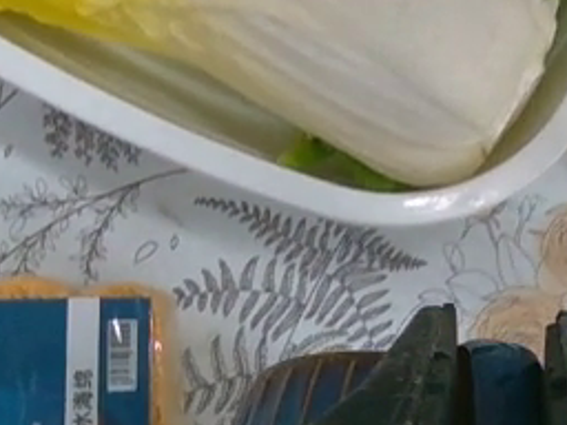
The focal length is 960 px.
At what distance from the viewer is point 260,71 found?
0.262m

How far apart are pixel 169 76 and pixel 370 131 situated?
10.2cm

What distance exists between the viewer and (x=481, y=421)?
0.401 ft

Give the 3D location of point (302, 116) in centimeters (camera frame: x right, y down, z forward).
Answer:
(0.6, -2.6, 26.5)

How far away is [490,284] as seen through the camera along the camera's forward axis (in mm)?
322

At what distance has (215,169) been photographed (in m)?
0.248

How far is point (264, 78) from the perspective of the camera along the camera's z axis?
0.262m

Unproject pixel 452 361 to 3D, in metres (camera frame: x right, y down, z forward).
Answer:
(0.021, 0.019, 0.117)

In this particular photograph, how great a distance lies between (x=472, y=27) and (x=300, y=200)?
6.2 cm

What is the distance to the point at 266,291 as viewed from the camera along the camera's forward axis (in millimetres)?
324

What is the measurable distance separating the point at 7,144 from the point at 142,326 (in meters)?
0.084

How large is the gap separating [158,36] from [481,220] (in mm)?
123

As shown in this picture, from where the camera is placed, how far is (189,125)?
1.034 feet

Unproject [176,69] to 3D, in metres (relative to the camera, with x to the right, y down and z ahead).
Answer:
(-0.034, -0.048, 0.335)

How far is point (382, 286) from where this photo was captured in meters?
0.323

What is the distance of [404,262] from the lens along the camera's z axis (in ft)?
1.064
